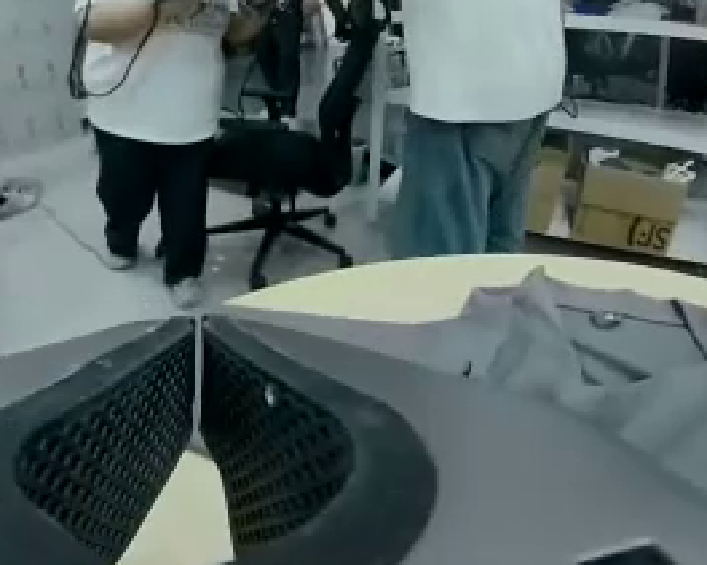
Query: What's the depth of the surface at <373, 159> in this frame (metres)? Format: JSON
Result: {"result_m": 1.905}
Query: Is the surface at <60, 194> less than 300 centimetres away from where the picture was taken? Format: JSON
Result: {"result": true}
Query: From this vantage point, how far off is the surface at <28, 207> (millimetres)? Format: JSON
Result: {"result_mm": 1823}
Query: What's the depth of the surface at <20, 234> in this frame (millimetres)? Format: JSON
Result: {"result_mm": 1621}
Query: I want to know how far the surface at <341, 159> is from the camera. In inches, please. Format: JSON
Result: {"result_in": 59.7}
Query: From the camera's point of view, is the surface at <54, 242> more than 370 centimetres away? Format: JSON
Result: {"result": false}
